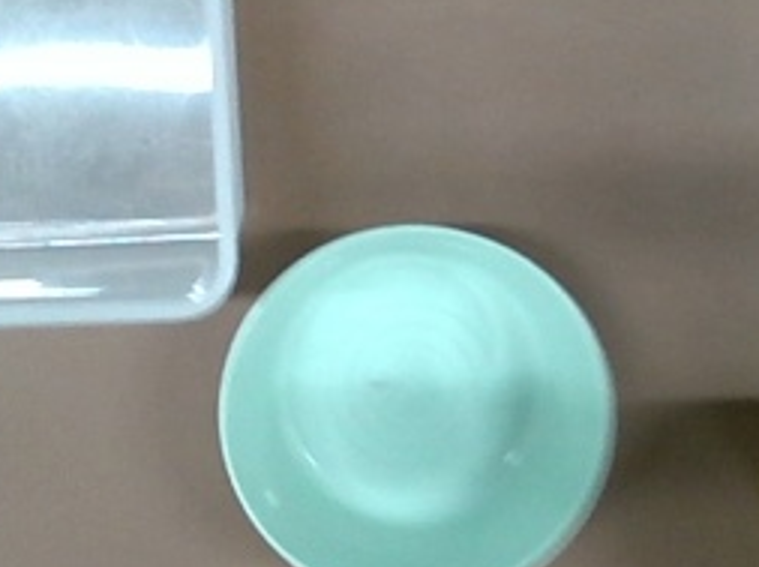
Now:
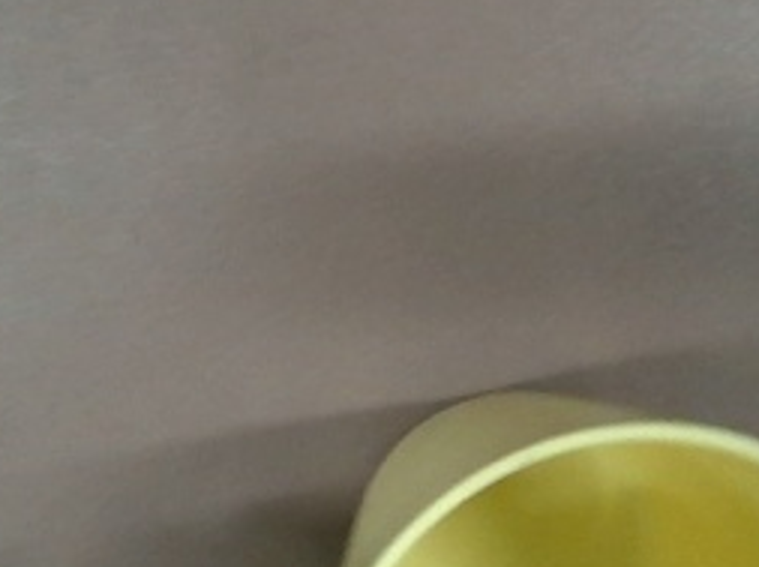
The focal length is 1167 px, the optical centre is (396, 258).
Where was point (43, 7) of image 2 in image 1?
[652, 173]
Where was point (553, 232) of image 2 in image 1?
out of view
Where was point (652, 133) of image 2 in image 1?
out of view
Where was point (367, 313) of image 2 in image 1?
out of view
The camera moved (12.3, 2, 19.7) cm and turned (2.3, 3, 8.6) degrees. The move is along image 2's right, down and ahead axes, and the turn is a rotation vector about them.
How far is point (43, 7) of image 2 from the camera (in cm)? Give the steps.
In image 1: (652, 173)
Lens distortion: small
Corrected for the turn = (652, 173) rotated by (-2.3, -3, -8.6) degrees = (576, 188)
Disparity in x = 576 - 43 = 533 px
Pixels from centre = 576 - 396 = 180 px
Depth = (focal length * move right - pixels from centre * move ahead) / disparity = (1167 * 12.3 - 180 * 19.7) / 533 = (14354.1 - 3546) / 533 = 10808.1 / 533 = 20.3 cm
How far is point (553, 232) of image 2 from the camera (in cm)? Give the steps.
In image 1: out of view, so can't triangulate
Depth by eye ≈ 20.9 cm
